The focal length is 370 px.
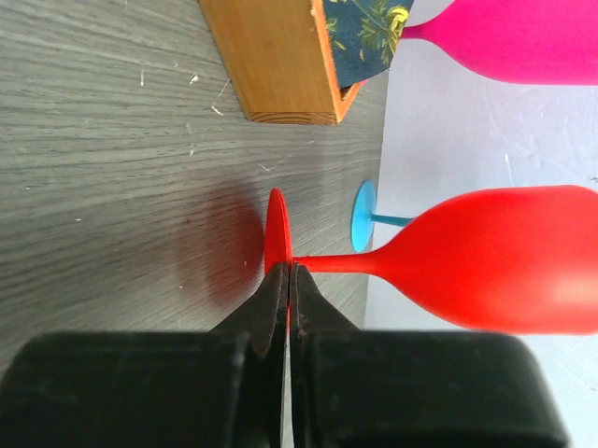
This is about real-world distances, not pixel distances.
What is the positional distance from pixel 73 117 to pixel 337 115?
9.9cm

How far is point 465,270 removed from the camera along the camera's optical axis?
5.64 inches

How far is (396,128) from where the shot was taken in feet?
1.508

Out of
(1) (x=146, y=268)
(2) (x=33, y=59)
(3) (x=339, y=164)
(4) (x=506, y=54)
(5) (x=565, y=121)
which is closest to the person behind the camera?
(2) (x=33, y=59)

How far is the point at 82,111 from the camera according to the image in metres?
0.109

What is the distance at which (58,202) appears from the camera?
10.7 cm

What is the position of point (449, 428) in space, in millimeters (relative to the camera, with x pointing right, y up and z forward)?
(13, -16, 29)

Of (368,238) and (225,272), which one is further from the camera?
(368,238)

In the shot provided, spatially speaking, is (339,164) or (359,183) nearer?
(339,164)

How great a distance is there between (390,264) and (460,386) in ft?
0.425

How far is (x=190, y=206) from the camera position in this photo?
0.510 ft

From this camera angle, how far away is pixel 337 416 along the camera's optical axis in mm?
30

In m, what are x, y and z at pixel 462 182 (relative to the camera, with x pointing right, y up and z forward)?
(0.201, 0.055, 0.438)

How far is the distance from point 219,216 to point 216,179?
0.017 m

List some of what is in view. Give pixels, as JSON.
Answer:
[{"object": "red wine glass", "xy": [486, 257]}]

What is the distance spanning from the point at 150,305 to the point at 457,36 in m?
0.261

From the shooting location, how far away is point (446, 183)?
44.6cm

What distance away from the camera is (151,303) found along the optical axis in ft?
0.474
